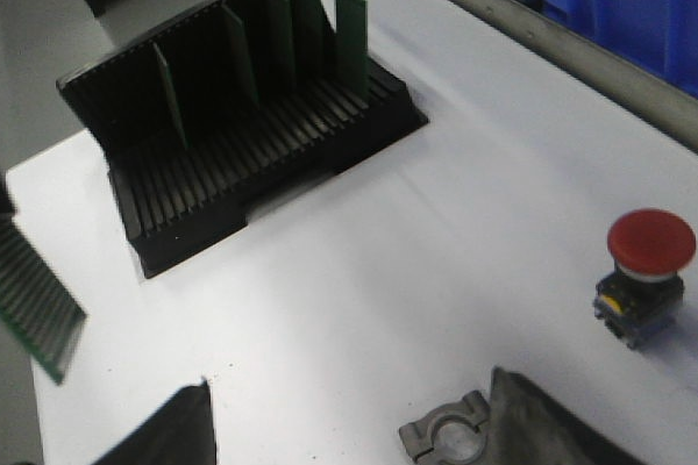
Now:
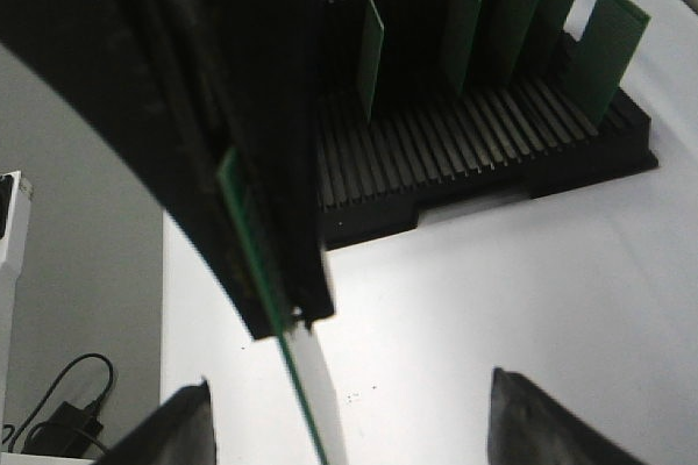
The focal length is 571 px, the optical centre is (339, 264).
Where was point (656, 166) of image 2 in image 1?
[428, 122]
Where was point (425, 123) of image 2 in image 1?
[233, 136]
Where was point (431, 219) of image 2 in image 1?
[257, 214]
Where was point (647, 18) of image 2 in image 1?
[365, 2]
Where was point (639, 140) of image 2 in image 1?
[404, 103]
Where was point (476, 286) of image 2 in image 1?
[304, 257]
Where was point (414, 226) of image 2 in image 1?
[245, 224]
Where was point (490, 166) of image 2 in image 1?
[291, 155]
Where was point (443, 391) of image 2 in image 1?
[291, 349]
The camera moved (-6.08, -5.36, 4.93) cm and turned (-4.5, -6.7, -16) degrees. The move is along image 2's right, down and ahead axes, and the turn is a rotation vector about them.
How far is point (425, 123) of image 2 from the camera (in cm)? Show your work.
In image 1: (233, 136)
Lens distortion: small
With the camera's turn undone = (233, 136) rotated by (4.5, 6.7, 16) degrees = (344, 75)
Disparity in x = 344 - 425 = -81 px
Pixels from centre = 344 - 339 = 5 px
Depth = (focal length · move right - pixels from centre · move ahead) / disparity = (571 · (-6.08) - 5 · 4.93) / (-81) = (-3471.68 - 24.65) / (-81) = -3496.33 / (-81) = 43.2 cm
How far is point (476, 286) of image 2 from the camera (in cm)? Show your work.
In image 1: (304, 257)
Lens distortion: small
With the camera's turn undone = (304, 257) rotated by (4.5, 6.7, 16) degrees = (380, 212)
Disparity in x = 380 - 476 = -96 px
Pixels from centre = 380 - 339 = 41 px
Depth = (focal length · move right - pixels from centre · move ahead) / disparity = (571 · (-6.08) - 41 · 4.93) / (-96) = (-3471.68 - 202.13) / (-96) = -3673.81 / (-96) = 38.3 cm
